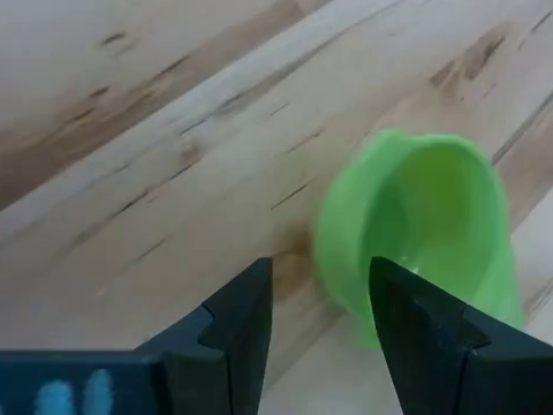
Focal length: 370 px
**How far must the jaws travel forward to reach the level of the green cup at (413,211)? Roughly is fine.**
roughly 4 cm

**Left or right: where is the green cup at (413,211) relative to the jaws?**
right

